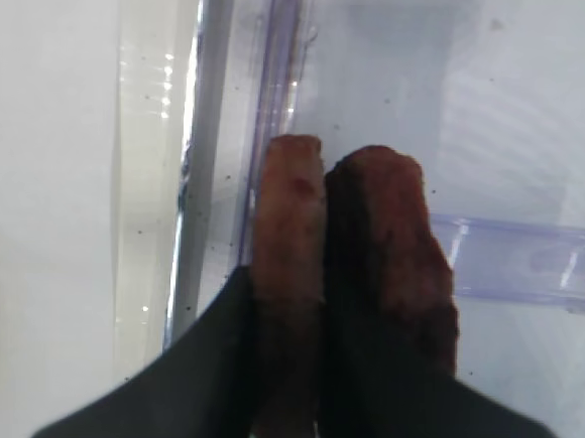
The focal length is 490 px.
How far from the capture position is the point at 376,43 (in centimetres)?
17.1

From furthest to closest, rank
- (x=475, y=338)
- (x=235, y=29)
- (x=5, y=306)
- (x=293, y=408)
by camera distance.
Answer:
(x=475, y=338) → (x=5, y=306) → (x=235, y=29) → (x=293, y=408)

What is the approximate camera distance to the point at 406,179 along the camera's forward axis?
11.5cm

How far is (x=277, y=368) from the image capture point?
0.321 ft

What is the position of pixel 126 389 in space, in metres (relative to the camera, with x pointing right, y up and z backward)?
(-0.023, -0.023, -0.069)

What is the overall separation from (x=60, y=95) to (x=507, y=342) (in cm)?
20.2

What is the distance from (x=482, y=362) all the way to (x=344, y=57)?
0.143m

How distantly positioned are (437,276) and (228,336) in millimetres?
43

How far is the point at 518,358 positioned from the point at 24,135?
8.49 inches

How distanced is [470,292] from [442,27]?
0.106 metres

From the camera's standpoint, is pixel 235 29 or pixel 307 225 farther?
pixel 235 29

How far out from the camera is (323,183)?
108 millimetres

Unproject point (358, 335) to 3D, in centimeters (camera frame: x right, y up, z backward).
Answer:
(1.1, -2.0, -8.6)

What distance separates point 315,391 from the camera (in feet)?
0.327

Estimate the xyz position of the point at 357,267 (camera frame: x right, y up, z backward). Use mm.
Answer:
(15, -11, -112)

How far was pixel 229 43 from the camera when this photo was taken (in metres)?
0.165

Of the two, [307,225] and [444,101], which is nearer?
[307,225]

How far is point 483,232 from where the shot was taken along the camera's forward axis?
0.651 feet

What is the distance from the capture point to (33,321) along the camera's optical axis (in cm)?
18.7

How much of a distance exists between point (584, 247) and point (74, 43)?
0.682 ft

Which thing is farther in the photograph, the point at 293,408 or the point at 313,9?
the point at 313,9

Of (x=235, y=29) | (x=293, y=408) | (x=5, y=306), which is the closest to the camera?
(x=293, y=408)

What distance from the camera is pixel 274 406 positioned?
9.9 cm
